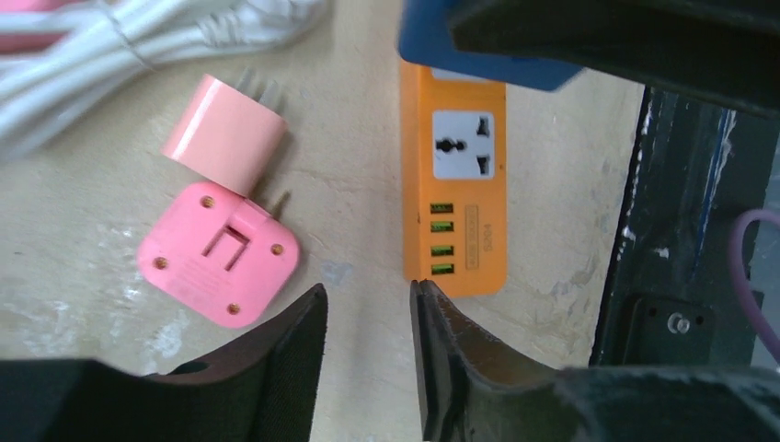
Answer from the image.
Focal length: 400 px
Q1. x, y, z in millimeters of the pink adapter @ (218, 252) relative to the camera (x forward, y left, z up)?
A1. 191, 86, -14

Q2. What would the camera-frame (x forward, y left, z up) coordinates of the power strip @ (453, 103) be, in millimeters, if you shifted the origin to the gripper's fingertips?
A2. 51, -37, 85

